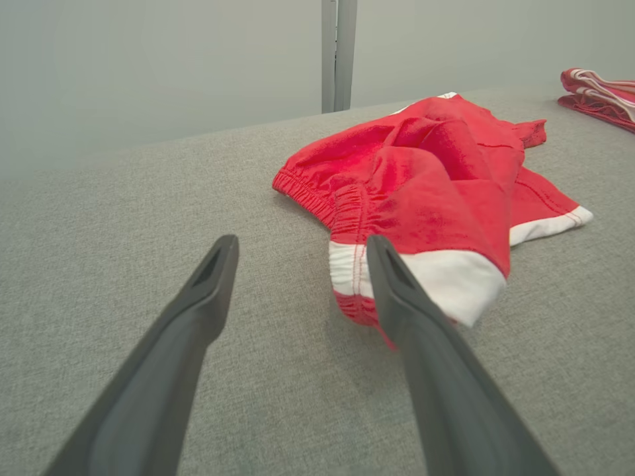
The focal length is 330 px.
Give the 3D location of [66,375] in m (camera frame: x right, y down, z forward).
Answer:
(-0.142, 0.079, 0.169)

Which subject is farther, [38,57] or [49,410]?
[38,57]

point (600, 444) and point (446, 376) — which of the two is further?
point (600, 444)

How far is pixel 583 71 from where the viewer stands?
408mm

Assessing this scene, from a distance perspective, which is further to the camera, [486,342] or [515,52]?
[515,52]

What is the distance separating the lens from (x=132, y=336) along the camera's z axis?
186 millimetres

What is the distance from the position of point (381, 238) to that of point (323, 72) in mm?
692

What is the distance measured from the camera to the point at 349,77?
0.72 metres

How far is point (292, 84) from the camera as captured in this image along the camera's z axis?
68.8 centimetres

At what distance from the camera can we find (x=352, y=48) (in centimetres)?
68.5

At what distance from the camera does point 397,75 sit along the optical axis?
763 millimetres

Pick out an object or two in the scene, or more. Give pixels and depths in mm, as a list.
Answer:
- shorts [426, 179]: 165 mm

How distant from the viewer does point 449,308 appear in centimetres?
12.6

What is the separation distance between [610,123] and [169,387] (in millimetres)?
535

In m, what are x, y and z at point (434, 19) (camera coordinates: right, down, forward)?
(0.257, -0.480, 0.706)

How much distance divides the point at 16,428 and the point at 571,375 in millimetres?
297

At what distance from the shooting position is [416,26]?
0.70 meters

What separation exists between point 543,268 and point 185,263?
0.25 meters
